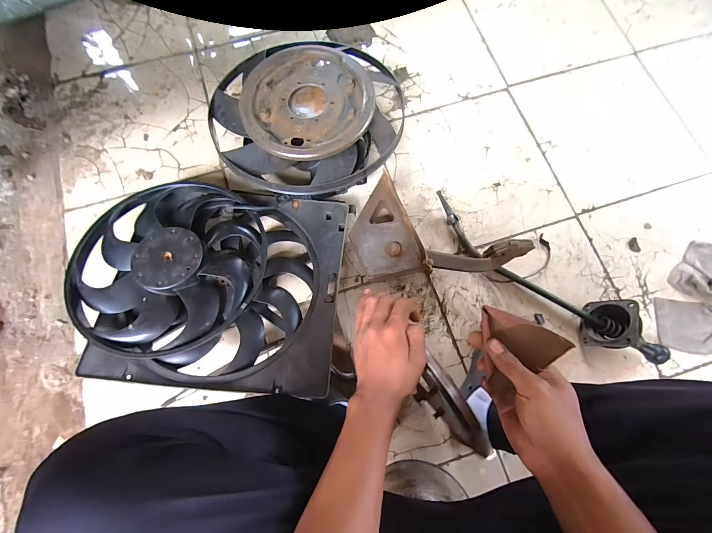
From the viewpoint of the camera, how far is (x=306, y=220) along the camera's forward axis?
2.254 feet

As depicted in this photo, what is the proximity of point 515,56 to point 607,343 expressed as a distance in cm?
76.4

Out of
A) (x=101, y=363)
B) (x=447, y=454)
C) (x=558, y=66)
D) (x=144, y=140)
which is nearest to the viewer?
(x=101, y=363)

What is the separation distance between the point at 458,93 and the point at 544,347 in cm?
73.0

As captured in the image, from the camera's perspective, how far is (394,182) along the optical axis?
76.4cm

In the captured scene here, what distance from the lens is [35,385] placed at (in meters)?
0.632

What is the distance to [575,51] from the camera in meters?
0.828

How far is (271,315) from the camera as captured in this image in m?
0.656

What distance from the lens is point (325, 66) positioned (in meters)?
0.690

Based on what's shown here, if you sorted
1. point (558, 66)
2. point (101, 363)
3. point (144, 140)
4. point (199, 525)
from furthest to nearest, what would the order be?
1. point (558, 66)
2. point (144, 140)
3. point (101, 363)
4. point (199, 525)

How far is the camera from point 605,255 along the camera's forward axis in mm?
723

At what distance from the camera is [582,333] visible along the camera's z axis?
0.665 metres

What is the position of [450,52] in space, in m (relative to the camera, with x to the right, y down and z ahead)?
(0.258, -0.587, 0.833)

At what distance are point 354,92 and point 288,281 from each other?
0.452 metres

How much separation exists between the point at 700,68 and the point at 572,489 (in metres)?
1.182

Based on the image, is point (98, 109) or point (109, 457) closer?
point (109, 457)

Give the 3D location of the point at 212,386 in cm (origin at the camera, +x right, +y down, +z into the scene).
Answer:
(-25.8, 21.5, 54.6)

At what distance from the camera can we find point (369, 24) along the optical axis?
0.841 meters

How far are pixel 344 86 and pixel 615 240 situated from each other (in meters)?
0.736

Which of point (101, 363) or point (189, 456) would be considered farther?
point (101, 363)

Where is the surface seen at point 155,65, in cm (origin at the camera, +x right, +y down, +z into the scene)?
(-51.8, -52.0, 78.5)

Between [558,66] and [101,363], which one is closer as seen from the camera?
[101,363]

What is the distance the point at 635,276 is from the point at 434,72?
0.712 m
